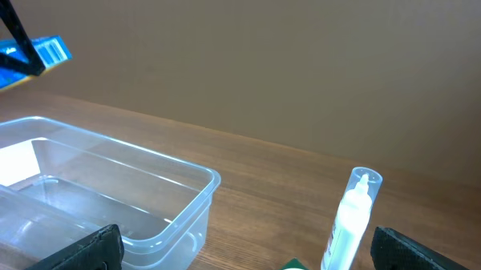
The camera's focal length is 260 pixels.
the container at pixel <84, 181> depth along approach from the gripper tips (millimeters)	263
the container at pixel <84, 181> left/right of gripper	left
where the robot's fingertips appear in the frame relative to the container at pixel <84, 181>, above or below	below
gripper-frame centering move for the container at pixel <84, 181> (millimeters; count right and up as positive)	(-263, -147)
